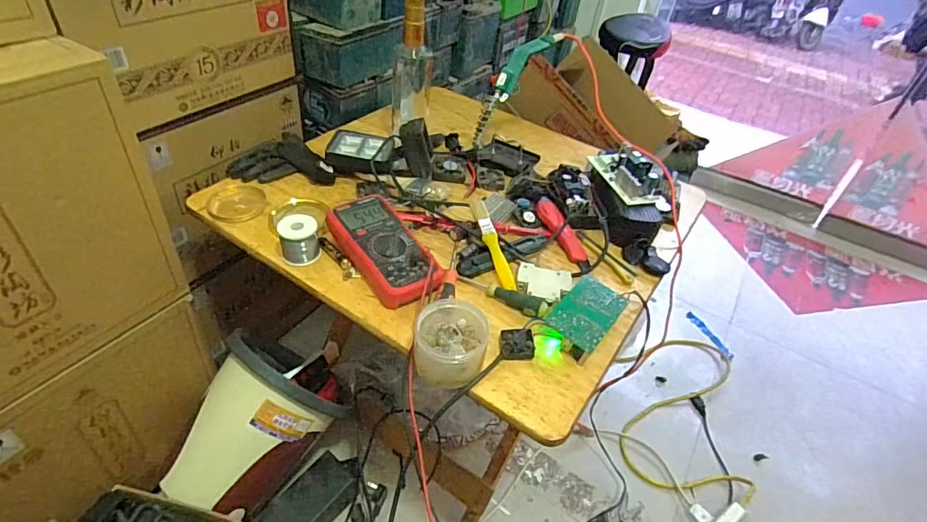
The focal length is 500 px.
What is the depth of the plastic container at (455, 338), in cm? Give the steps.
Endpoints: (451, 298), (451, 389)
Real size ≈ 10.6 cm
Size in the image = 389 - 298 = 91 px
Distance = focal length × real size / size in the image = 500 × 10.6 / 91 = 58.2 cm
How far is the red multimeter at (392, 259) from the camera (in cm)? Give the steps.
Endpoints: (345, 202), (420, 298)
Real size ≈ 16.9 cm
Size in the image = √((420 - 345)² + (298 - 202)²) = 122 px
Distance = focal length × real size / size in the image = 500 × 16.9 / 122 = 69.3 cm
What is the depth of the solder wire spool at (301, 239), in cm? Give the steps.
Endpoints: (298, 213), (298, 266)
Real size ≈ 7.3 cm
Size in the image = 266 - 213 = 53 px
Distance = focal length × real size / size in the image = 500 × 7.3 / 53 = 68.9 cm
